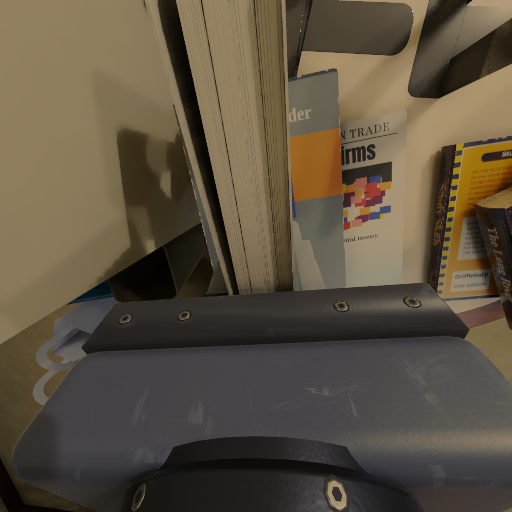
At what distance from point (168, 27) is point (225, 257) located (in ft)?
0.19

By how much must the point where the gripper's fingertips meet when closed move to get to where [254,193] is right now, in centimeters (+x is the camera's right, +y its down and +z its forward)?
(-0.8, -0.3, -10.0)

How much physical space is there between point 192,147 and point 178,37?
0.98 inches

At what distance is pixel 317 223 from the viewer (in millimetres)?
301

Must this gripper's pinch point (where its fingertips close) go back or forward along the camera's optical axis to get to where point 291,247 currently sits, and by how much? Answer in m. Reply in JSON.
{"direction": "back", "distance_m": 0.086}

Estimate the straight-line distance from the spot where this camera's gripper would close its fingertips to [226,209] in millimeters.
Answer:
99

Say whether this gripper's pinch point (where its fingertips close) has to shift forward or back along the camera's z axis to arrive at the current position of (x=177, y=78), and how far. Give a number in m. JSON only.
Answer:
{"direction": "back", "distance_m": 0.112}

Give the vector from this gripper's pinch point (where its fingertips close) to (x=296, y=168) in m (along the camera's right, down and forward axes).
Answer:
(0.044, -0.095, 0.118)

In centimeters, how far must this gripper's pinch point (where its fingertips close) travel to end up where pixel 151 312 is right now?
10.2

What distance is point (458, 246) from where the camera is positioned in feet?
1.07

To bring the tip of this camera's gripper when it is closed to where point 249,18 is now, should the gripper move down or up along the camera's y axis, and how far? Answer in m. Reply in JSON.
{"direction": "up", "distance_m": 0.032}

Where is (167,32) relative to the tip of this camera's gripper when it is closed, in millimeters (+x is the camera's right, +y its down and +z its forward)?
(-26, -33, -115)

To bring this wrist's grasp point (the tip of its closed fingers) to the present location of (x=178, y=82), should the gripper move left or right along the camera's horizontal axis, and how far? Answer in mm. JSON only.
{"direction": "left", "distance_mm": 25}

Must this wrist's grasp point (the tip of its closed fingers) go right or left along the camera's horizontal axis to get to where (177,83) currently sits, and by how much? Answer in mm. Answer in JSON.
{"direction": "left", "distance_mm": 25}

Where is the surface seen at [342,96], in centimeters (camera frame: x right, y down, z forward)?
(11.6, -21.4, 30.0)

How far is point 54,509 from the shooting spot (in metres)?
1.68

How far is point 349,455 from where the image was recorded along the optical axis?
4.0 cm

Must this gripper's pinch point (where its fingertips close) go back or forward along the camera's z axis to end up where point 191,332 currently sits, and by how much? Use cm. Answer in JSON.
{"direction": "back", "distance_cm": 9.5}

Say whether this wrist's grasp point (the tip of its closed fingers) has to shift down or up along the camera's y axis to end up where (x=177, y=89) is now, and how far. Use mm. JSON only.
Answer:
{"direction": "up", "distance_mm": 23}
